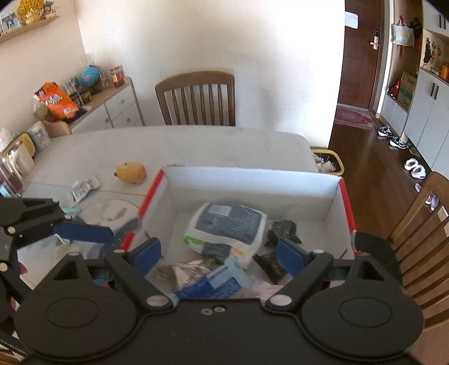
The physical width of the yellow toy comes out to 5.1 cm.
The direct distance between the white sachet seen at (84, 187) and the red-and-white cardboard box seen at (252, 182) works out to 42.0 cm.
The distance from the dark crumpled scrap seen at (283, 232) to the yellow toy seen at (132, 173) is 33.4 cm.
